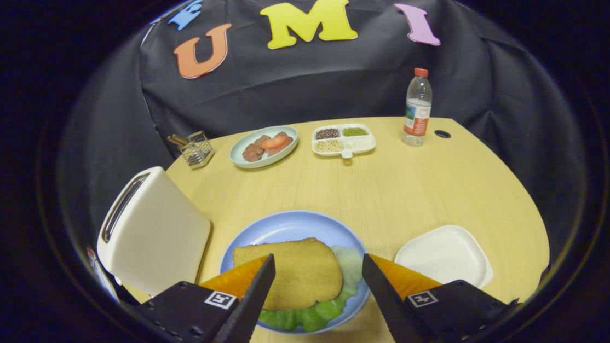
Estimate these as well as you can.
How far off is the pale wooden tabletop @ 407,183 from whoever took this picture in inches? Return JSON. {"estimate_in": 12}
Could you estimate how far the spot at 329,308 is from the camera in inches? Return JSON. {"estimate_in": 5}
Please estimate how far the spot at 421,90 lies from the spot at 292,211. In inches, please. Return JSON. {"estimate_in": 16}
